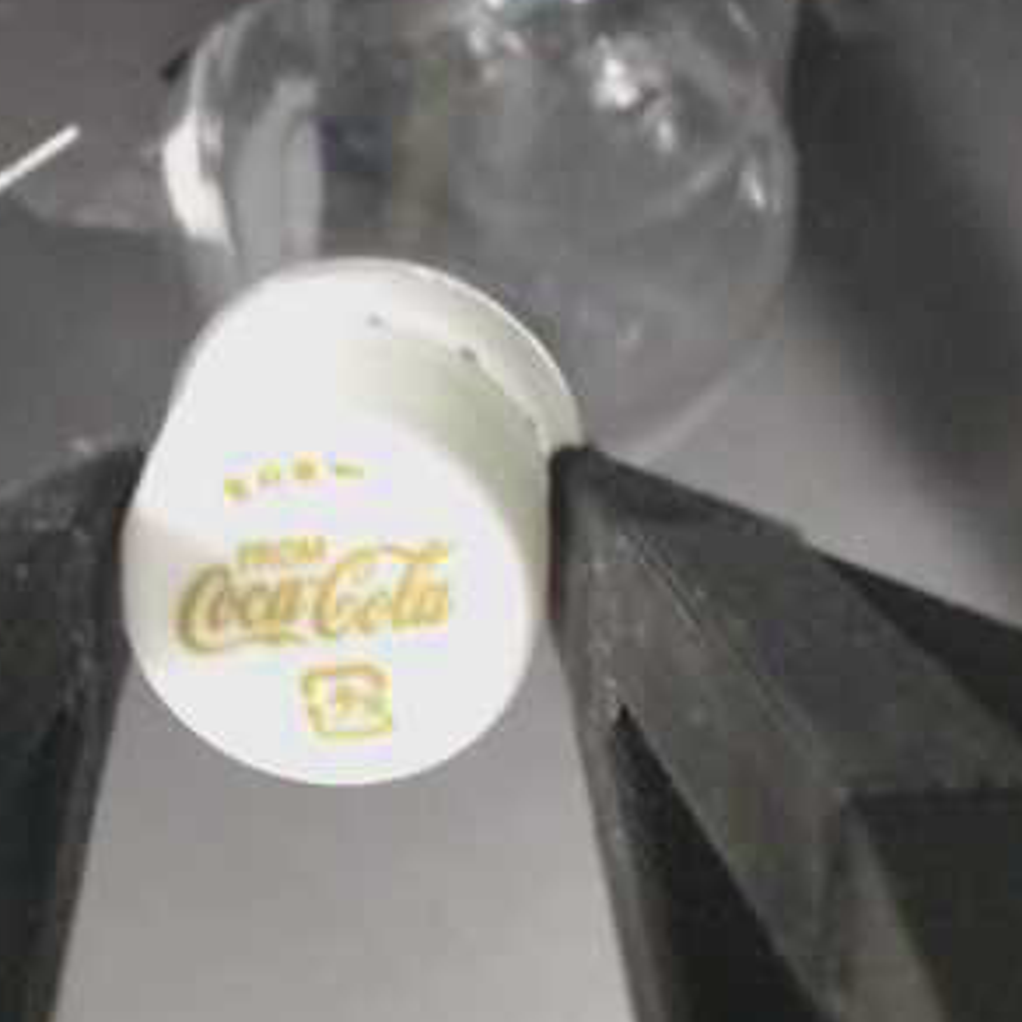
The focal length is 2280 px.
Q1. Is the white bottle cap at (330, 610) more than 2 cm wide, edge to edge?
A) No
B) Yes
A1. B)

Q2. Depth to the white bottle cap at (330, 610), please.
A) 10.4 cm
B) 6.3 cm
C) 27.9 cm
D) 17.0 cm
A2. D)

